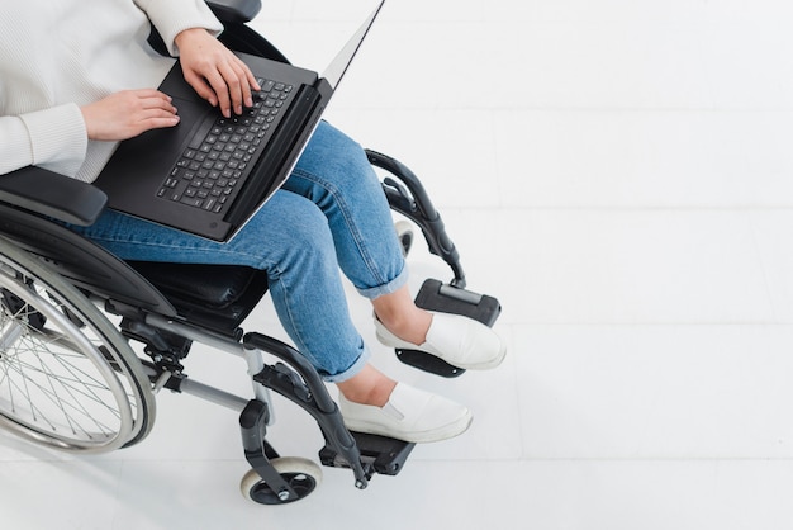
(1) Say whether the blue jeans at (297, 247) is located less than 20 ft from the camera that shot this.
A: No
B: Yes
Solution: B
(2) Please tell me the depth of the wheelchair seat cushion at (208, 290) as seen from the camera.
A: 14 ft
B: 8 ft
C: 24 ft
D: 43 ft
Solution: B
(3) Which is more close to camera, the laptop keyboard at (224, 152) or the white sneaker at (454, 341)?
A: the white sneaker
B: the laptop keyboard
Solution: B
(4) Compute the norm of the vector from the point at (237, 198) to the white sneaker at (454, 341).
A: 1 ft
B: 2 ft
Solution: B
